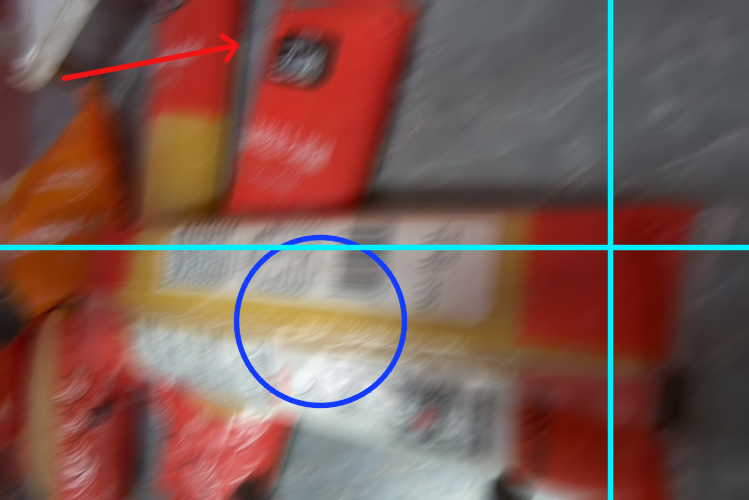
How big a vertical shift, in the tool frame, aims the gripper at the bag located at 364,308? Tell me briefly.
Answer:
Approximately 0.6 in up.
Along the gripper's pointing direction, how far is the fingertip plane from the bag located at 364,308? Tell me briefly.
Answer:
Roughly 2.6 in.
